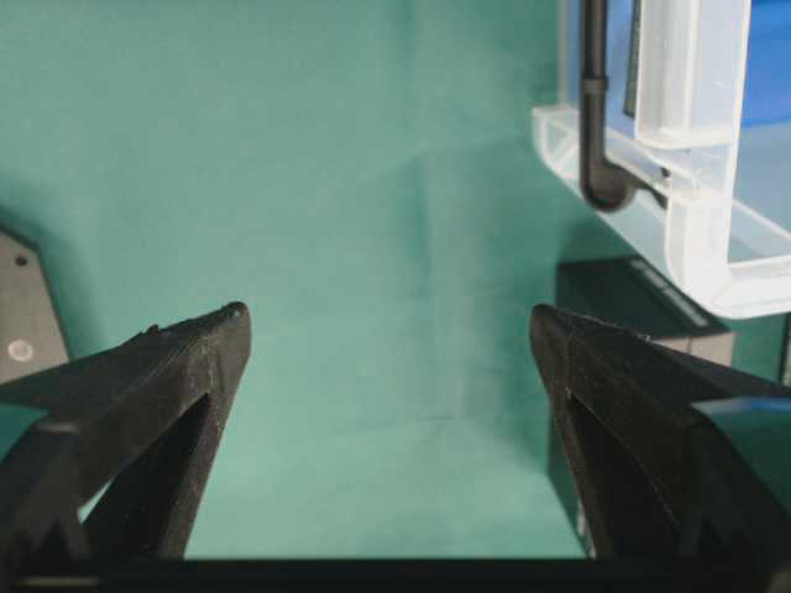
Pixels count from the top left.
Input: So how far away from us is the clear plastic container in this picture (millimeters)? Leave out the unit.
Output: 237
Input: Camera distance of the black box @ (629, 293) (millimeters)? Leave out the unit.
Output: 383
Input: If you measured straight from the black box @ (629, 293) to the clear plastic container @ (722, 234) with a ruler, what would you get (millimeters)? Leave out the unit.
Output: 147
